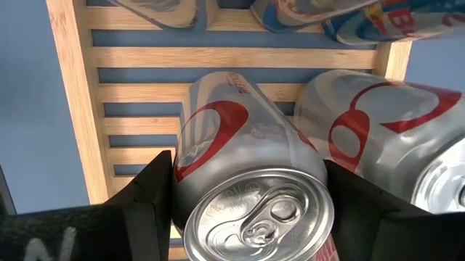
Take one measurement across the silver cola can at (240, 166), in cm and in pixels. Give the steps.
Actual size ≈ 5.2 cm
Edges: (174, 166), (323, 166)
Size in pixels = 323 − 174 = 149 px
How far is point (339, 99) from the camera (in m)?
0.13
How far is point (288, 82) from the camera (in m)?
0.18
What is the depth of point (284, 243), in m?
0.08
